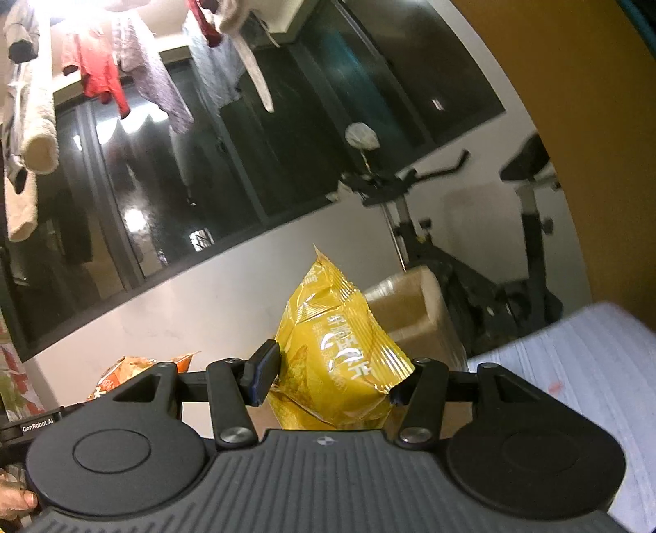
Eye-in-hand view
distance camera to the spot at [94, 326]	105.0 centimeters
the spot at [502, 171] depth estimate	83.1 centimeters
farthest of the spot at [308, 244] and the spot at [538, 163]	the spot at [308, 244]
